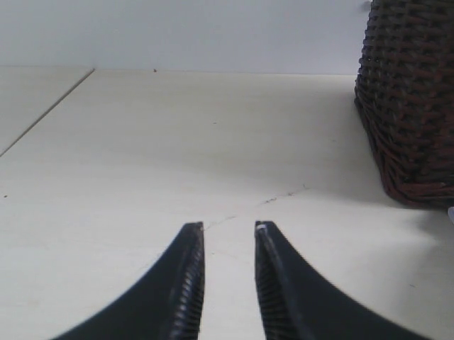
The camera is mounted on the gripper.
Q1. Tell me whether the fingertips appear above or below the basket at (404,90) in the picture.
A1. Below.

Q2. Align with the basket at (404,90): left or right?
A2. Right.

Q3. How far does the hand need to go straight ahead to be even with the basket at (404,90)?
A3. Roughly 246 mm.

